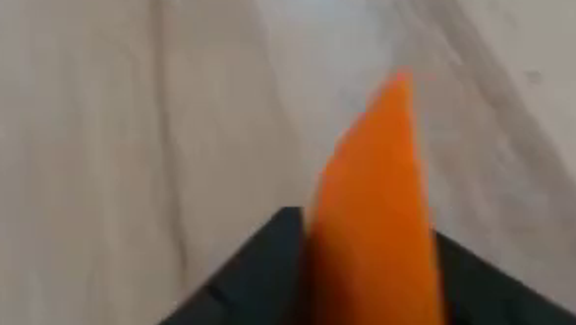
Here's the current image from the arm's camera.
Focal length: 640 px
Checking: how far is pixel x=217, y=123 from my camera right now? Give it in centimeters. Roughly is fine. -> Looks like 10 centimeters.
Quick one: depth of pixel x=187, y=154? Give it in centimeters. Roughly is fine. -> The depth is 9 centimeters.
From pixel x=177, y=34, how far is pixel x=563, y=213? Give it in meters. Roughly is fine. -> Straight line: 0.06 meters.
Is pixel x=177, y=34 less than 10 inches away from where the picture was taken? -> Yes.
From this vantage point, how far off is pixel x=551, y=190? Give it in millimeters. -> It's roughly 86 millimeters from the lens.
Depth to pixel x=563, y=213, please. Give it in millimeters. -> 84 millimeters from the camera.
